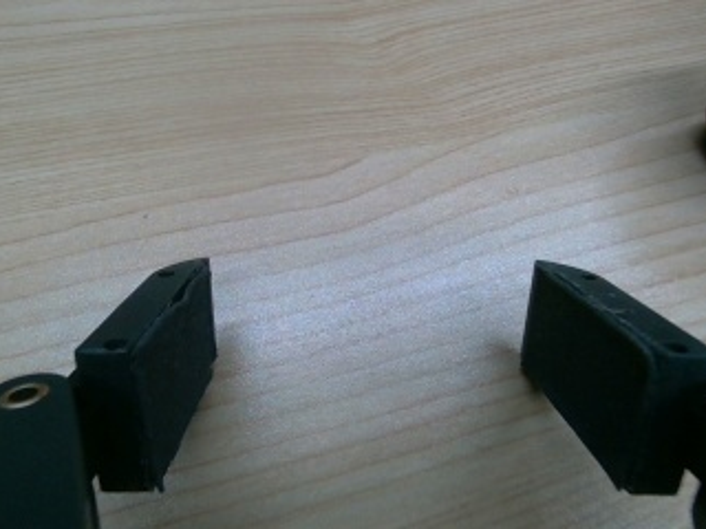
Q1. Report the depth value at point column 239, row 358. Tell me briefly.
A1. It's roughly 0.107 m from the lens.

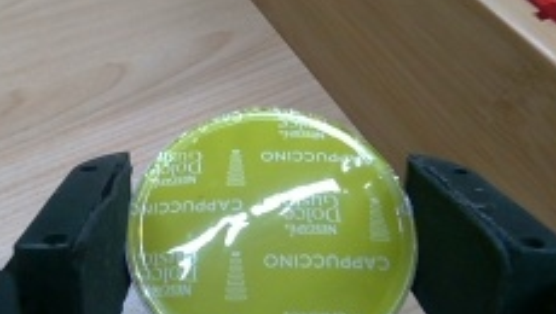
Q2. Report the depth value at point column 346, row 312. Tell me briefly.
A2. It's roughly 0.080 m from the lens.

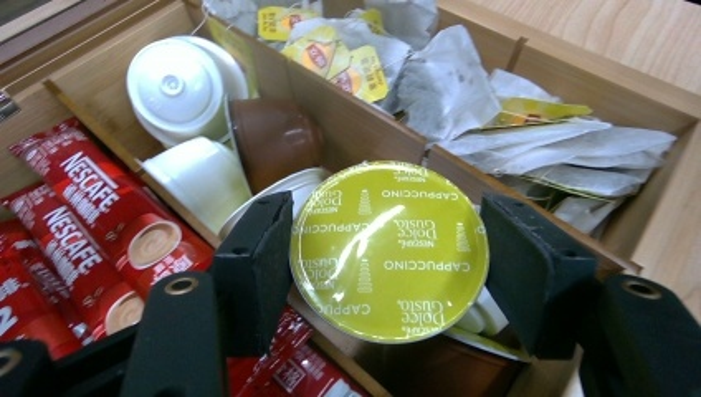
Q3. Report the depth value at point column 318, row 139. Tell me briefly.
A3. It's roughly 0.151 m from the lens.

